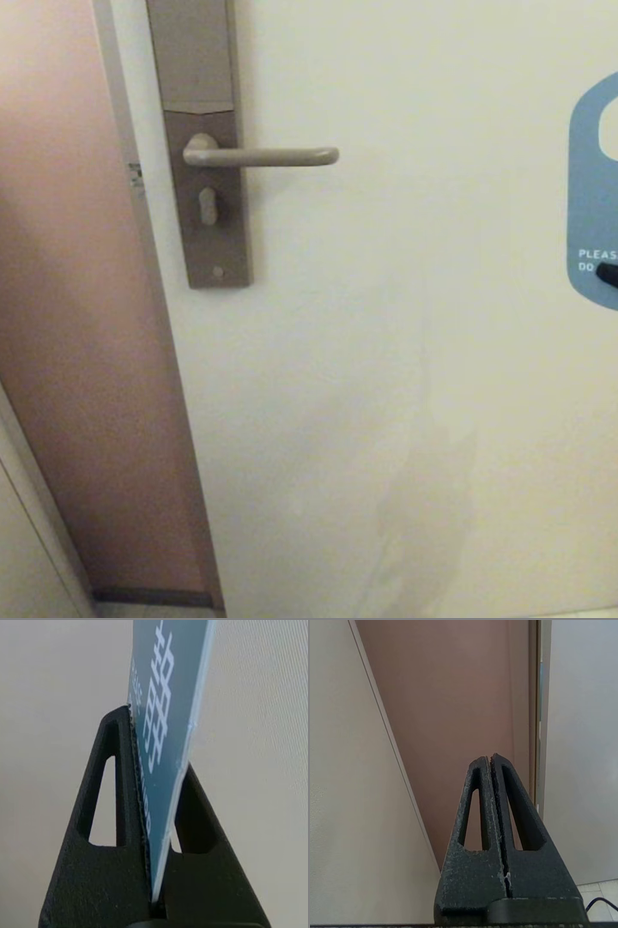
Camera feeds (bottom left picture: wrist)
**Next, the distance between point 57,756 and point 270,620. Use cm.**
Approximately 24.7 centimetres.

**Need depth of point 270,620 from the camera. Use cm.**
Estimated at 23.1 centimetres.

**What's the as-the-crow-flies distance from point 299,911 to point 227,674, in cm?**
About 19.0 centimetres apart.

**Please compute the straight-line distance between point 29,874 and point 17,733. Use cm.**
approx 25.0 centimetres

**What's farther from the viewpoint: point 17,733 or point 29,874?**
That would be point 29,874.

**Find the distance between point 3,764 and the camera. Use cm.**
Approximately 47.3 centimetres.

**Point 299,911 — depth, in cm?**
The camera is 33.5 centimetres from point 299,911.

